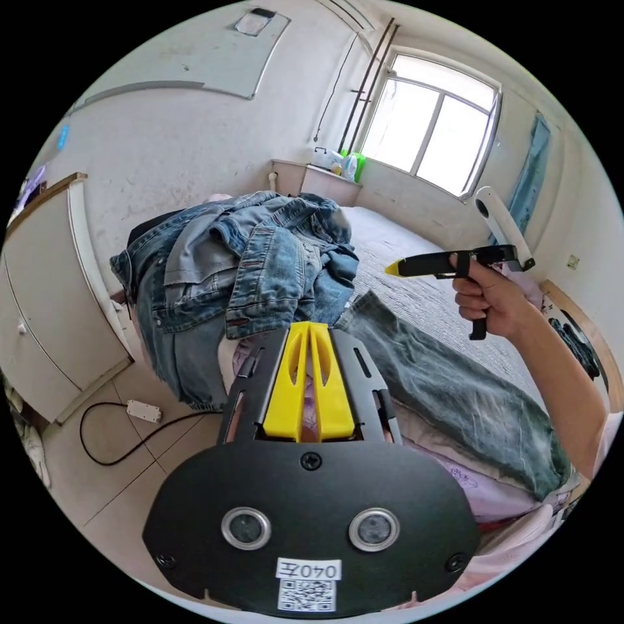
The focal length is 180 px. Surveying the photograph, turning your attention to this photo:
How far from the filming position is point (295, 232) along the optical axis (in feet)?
2.02

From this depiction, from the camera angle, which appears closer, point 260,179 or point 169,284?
point 169,284

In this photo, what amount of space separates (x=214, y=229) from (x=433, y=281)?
3.276 ft

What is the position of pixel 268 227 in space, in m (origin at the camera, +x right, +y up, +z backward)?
(-0.126, 0.245, -0.453)

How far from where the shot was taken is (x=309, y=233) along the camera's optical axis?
65.5cm

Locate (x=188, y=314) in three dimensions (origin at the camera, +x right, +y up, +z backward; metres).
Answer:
(-0.254, 0.005, -0.314)

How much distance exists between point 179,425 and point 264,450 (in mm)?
998

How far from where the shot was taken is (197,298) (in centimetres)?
31.7

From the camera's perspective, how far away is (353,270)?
55.2 cm

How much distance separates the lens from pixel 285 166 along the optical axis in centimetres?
130.1

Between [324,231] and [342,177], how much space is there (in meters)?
1.59

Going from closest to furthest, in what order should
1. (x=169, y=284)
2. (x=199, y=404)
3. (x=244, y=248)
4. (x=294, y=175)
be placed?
(x=169, y=284)
(x=244, y=248)
(x=199, y=404)
(x=294, y=175)

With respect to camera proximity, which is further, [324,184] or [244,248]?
[324,184]

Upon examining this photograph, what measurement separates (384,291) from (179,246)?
0.60m

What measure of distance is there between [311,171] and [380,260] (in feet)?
3.81

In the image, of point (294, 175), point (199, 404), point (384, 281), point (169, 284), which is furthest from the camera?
point (294, 175)

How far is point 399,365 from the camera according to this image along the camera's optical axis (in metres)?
0.33

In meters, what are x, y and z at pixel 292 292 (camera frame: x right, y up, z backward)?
(-0.039, 0.041, -0.304)

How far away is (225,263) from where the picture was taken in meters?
0.37

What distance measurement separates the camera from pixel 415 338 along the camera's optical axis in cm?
39.5

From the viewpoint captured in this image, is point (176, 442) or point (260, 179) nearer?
point (176, 442)

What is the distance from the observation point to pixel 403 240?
1.40 metres

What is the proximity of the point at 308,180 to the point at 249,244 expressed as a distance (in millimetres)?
1407
